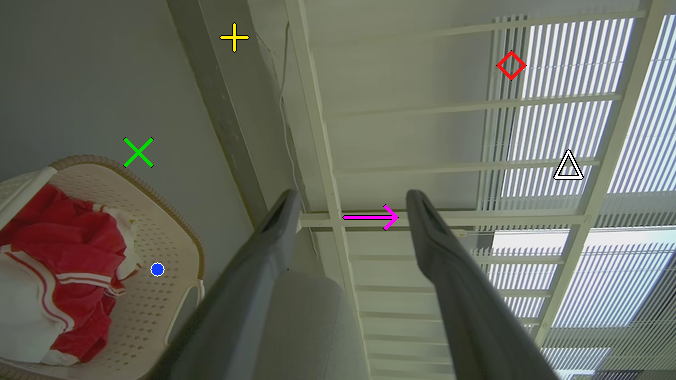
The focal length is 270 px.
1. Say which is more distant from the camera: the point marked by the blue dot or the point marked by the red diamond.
the point marked by the red diamond
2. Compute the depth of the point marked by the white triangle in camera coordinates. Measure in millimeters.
743 mm
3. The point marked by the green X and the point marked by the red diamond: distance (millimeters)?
947 mm
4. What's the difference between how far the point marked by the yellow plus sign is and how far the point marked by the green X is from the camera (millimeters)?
184 mm
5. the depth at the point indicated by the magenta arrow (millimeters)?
956 mm
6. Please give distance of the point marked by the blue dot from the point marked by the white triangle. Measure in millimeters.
1045 mm
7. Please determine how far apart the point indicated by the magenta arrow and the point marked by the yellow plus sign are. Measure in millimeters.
741 mm
